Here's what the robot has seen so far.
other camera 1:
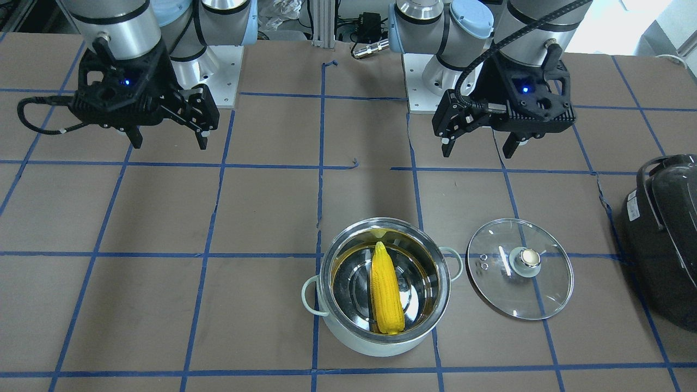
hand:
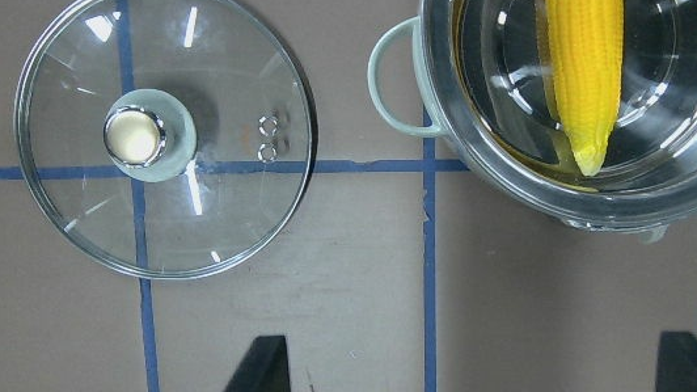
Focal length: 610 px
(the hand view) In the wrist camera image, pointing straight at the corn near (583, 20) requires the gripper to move up.
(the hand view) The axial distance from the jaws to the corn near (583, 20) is 26.7 centimeters.
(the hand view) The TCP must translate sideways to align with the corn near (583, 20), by 8.4 centimeters to the right.
